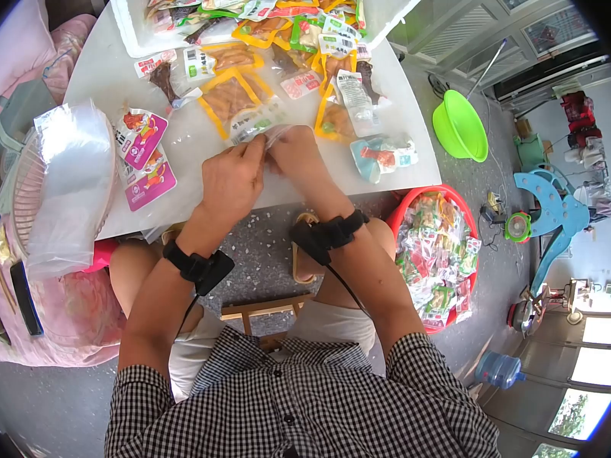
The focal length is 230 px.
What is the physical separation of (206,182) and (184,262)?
4.06 inches

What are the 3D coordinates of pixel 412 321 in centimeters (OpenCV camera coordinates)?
(15.3, 13.0, 28.8)

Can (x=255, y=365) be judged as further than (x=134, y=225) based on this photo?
Yes

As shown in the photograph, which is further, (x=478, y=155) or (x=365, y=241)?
(x=478, y=155)

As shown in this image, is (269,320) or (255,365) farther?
(269,320)

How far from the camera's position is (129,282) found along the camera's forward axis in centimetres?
26.6

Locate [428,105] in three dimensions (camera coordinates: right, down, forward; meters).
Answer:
(0.796, -0.784, 1.188)

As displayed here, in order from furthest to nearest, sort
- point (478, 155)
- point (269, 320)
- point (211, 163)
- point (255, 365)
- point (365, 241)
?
1. point (478, 155)
2. point (269, 320)
3. point (255, 365)
4. point (365, 241)
5. point (211, 163)

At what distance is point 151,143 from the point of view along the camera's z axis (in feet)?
0.860

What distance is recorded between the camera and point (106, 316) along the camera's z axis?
0.359 metres

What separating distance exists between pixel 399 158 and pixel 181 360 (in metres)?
0.543

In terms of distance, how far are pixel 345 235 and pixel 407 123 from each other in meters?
0.349

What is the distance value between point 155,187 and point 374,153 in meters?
0.357

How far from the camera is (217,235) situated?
10.75 inches

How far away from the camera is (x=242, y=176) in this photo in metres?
0.250

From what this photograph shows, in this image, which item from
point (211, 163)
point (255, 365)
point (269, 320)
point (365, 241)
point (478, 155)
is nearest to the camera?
point (211, 163)

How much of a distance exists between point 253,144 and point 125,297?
298 mm

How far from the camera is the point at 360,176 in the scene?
0.385 meters

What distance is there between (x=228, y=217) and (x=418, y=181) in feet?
1.266

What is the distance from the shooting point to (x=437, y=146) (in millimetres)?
1155

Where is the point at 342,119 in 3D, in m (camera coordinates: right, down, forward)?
(0.066, -0.191, 0.373)

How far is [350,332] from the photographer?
39.3 centimetres

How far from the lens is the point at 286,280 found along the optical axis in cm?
82.3
